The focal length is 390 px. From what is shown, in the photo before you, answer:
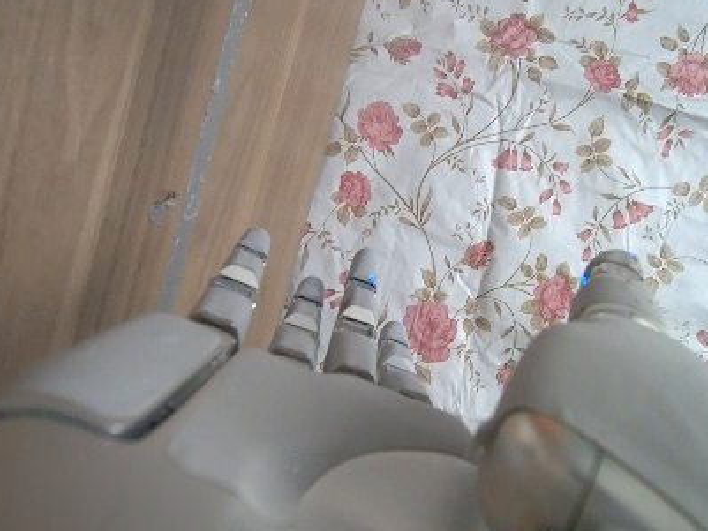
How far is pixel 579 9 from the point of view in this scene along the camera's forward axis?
1.692 feet

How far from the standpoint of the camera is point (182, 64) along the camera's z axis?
25.6 centimetres

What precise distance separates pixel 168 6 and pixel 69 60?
0.069 meters

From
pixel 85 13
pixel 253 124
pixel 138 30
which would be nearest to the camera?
pixel 85 13

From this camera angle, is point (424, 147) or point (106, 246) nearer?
point (106, 246)

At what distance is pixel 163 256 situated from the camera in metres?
0.283

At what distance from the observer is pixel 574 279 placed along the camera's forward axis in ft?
1.702

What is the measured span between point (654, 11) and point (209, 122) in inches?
23.17

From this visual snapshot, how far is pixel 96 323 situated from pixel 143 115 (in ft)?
0.374

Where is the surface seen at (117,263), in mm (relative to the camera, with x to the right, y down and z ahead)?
(-138, 0, 246)

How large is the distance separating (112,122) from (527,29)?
0.525 metres

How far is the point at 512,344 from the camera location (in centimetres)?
53.2

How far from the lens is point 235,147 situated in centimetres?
33.7

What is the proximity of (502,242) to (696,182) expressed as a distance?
0.274 metres

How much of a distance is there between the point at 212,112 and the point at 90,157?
0.336 feet

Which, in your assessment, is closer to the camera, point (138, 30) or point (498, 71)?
point (138, 30)

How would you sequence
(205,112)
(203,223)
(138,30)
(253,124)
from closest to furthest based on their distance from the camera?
1. (138,30)
2. (205,112)
3. (203,223)
4. (253,124)

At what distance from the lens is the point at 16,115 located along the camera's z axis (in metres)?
0.175

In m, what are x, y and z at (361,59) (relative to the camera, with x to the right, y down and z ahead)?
(0.013, -0.264, 0.559)

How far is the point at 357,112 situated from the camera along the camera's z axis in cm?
56.1

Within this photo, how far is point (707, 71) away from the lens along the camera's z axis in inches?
19.26

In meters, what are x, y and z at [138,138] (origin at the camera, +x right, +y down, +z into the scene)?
(-0.120, -0.065, 0.237)

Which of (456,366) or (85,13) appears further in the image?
(456,366)
